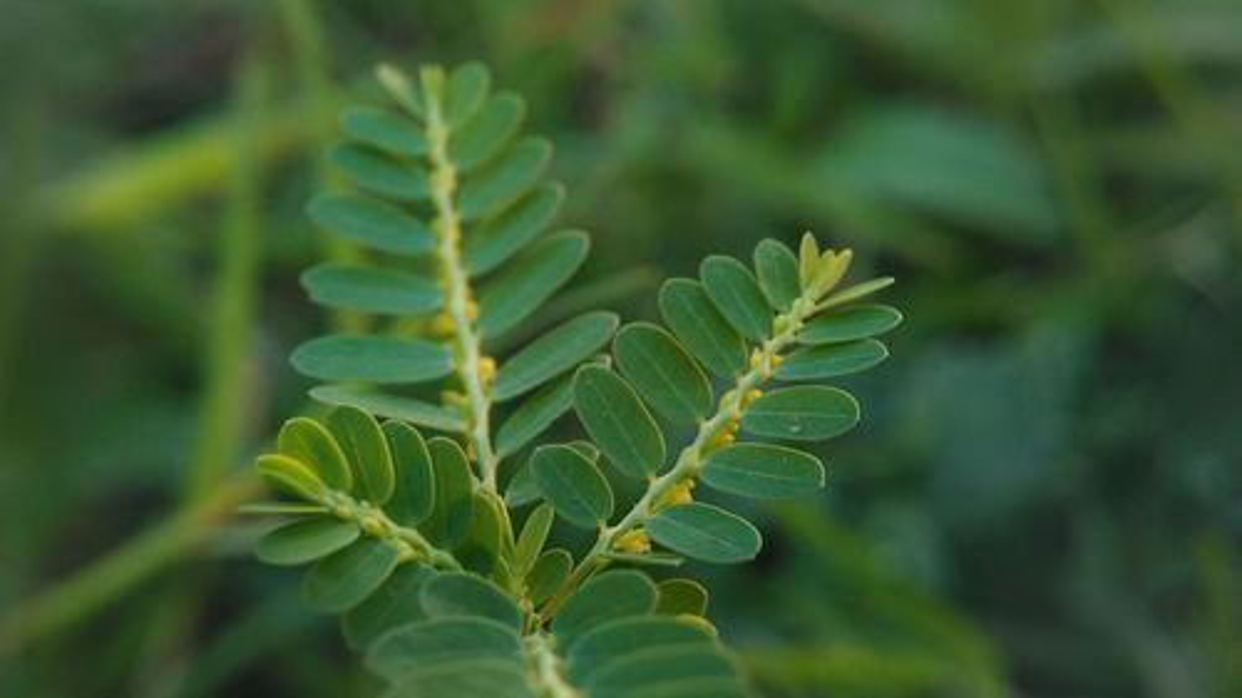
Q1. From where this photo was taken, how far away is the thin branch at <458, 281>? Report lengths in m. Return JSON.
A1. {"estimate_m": 0.130}

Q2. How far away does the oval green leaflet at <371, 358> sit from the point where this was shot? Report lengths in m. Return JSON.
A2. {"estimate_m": 0.125}

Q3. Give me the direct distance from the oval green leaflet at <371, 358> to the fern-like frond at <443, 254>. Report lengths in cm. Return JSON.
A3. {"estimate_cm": 1.0}

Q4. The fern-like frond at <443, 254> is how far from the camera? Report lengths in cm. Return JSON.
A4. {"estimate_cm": 13.1}

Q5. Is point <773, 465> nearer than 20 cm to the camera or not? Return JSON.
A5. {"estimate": true}

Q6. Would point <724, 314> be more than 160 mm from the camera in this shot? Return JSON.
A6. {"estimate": false}

